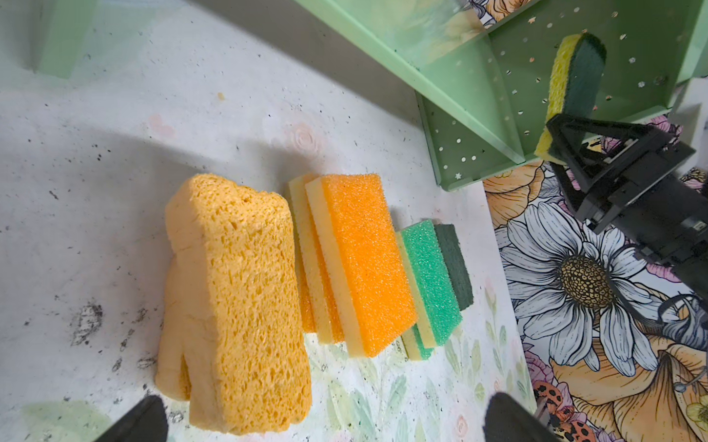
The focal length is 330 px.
### Where along the depth axis is the spot at pixel (620, 418), counting from the camera?
0.659 m.

### Is the spot at pixel (474, 247) less than 1 m away from where the picture was taken?
Yes.

### From the camera, how far is the spot at pixel (289, 69)?
0.322 m.

### Camera-to-spot at pixel (201, 168) range?
0.218 m.

### When you look at this picture and think about how far things are from the camera, which would you say is nearer, the spot at pixel (89, 111) or the spot at pixel (30, 409)?
The spot at pixel (30, 409).

### Need depth of the spot at pixel (404, 75) from the camera.
0.222 m.

### What's the 3D distance the spot at pixel (404, 75) to the spot at pixel (201, 168)?
0.148 m.

### Tell me how far it is between the spot at pixel (89, 111) and the spot at pixel (620, 418).
0.906 m.

